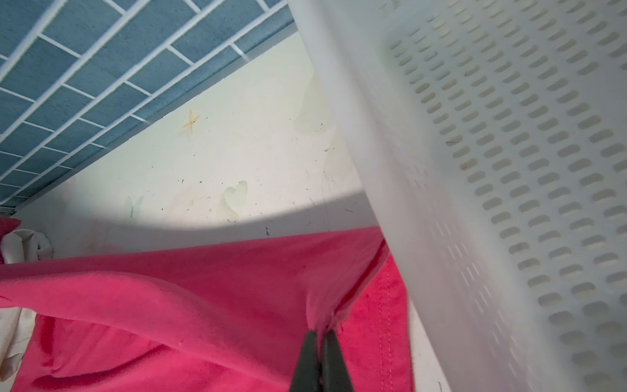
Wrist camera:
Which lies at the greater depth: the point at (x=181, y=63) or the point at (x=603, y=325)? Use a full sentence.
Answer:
Comparing the point at (x=603, y=325) and the point at (x=181, y=63), the more distant object is the point at (x=181, y=63).
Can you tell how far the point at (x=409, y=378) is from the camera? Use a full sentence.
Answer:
The point at (x=409, y=378) has a depth from the camera of 16.4 cm.
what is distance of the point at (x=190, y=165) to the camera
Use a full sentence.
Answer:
Judging by eye, the point at (x=190, y=165) is 31.6 cm from the camera.
